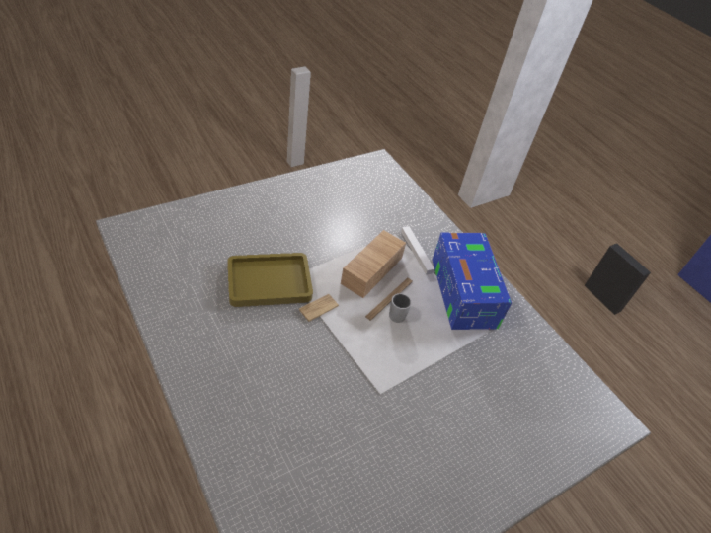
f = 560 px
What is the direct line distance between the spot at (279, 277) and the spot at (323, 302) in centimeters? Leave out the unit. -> 10
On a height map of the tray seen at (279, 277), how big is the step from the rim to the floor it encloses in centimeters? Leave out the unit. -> 1
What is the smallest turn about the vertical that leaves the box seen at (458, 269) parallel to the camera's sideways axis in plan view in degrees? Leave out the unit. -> 84
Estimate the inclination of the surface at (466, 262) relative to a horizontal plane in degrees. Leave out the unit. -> 0
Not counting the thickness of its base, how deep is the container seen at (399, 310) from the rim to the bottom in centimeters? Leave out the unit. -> 4
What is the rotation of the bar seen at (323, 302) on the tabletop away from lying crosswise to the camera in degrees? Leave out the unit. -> 38
